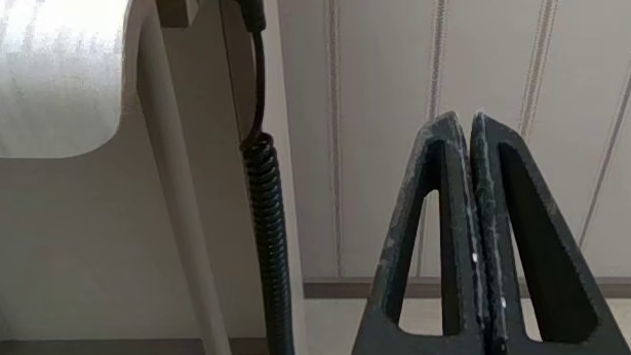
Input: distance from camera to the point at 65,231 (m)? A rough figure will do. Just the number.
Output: 1.01
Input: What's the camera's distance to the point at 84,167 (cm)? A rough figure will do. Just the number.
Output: 90
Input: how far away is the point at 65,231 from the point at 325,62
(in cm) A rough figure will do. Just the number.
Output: 46
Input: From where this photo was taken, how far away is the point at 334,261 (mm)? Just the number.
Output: 1240
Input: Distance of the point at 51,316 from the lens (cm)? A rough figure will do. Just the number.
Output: 121
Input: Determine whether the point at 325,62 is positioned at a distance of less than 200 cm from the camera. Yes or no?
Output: yes
